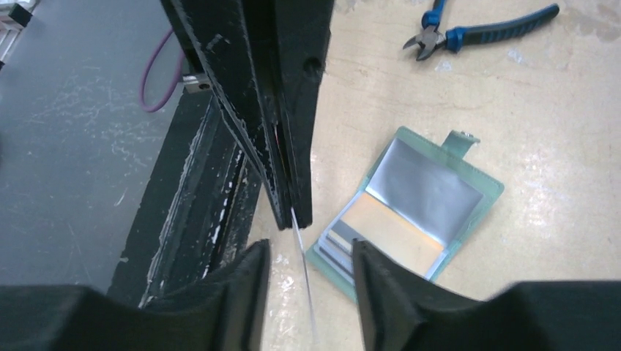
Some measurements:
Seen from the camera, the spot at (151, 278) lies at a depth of 339 mm.
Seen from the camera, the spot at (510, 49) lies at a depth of 332 mm.
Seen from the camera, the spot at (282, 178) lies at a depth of 148 mm.
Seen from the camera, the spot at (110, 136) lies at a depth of 428 mm.
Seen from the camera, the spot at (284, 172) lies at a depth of 148 mm.
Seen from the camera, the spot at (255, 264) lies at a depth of 125 mm.
